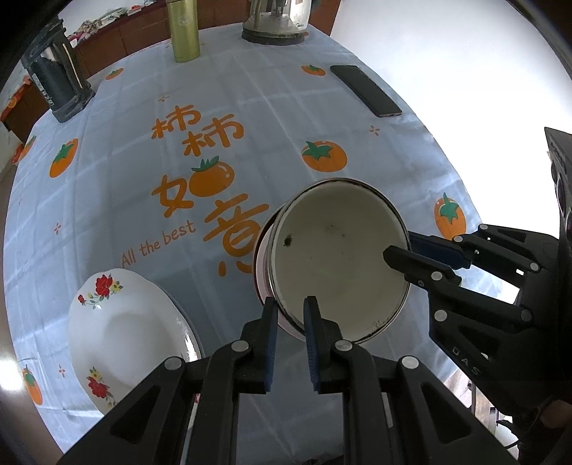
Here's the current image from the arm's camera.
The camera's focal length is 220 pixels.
**What's the length of the vector from the white floral plate seen at (121,332) to the cream enamel bowl seen at (339,257)? Measure in centimetres. A rough figure will do. Return JSON.**
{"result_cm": 23}

**Taking depth into account, what's the distance between the spot at (332,322) and the spot at (157,201)? Measure in centimetres. A rough figure will do. Return JSON.**
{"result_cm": 24}

**Depth estimate for the cream enamel bowl seen at (339,257), please. Measure in centimetres. A rough figure will do. Return JSON.**
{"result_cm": 17}

**what is distance of the spot at (465,216) to the camera
Measure in centimetres. A rough figure will do. Return JSON.**
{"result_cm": 29}

**Between the spot at (209,326) and the spot at (332,322), what's closest to the camera? Return JSON.**
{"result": "spot at (332,322)"}

